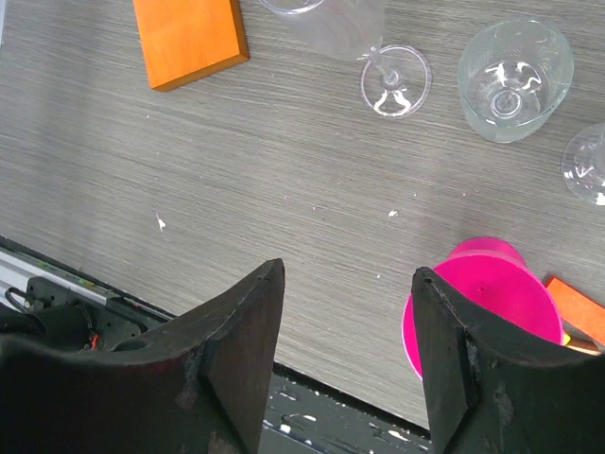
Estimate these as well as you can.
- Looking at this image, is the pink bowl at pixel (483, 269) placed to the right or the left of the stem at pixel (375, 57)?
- Right.
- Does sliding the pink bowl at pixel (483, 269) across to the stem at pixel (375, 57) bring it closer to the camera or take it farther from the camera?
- Farther.
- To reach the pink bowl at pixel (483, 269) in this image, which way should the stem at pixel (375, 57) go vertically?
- Down.
